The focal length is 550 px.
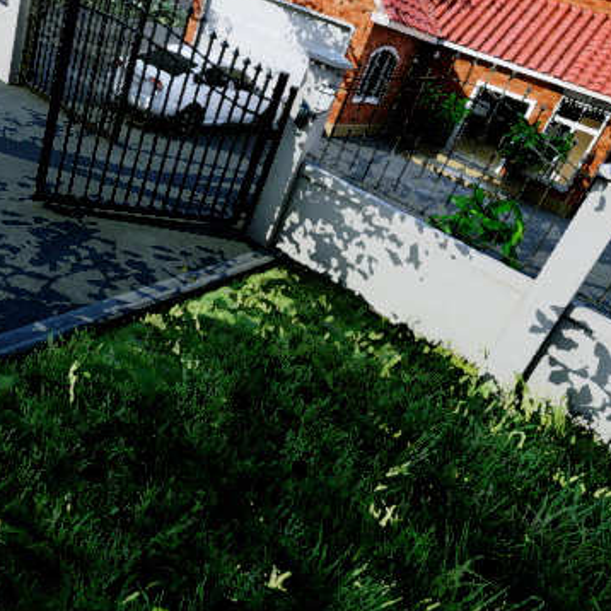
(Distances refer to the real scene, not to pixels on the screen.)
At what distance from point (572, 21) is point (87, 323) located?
55.5 ft

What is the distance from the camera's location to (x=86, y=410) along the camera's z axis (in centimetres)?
380

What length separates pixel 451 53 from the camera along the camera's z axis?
16.1 m

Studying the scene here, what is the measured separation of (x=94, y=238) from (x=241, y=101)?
644cm

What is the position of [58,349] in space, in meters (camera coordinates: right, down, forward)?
(-1.92, 0.33, 4.14)

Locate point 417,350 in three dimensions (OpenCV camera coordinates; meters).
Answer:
(1.16, 0.43, 6.21)

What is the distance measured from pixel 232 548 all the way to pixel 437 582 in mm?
1301

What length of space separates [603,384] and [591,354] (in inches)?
12.3

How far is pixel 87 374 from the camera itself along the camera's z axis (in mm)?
4258

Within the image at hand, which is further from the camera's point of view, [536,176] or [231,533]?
[536,176]

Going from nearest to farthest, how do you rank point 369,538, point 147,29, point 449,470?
point 369,538 → point 449,470 → point 147,29

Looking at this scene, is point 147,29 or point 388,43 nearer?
point 388,43

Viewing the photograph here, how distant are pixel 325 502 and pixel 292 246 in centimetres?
375

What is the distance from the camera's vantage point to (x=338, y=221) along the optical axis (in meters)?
6.83

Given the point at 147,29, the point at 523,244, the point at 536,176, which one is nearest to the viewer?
the point at 523,244

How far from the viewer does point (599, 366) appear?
591 centimetres

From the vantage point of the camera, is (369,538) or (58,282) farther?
(58,282)

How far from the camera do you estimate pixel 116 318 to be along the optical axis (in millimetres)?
4863

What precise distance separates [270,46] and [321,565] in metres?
14.4

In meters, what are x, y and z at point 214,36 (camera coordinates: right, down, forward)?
(-1.01, -3.00, 5.64)

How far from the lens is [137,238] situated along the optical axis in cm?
622

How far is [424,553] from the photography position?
12.7 ft

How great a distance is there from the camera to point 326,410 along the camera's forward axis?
16.2 ft
